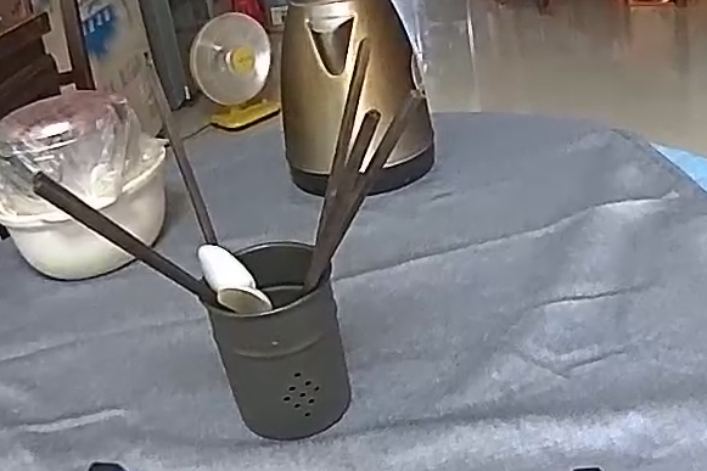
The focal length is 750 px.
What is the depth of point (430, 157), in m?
0.79
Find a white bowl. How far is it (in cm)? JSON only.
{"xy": [61, 251], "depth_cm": 67.8}
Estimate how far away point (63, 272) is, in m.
0.69
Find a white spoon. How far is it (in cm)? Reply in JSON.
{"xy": [233, 278], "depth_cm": 43.0}
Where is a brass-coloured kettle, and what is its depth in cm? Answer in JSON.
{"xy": [391, 51], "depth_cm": 72.2}
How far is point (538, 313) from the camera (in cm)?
54.2
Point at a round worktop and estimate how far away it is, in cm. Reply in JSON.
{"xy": [567, 393], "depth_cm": 46.6}
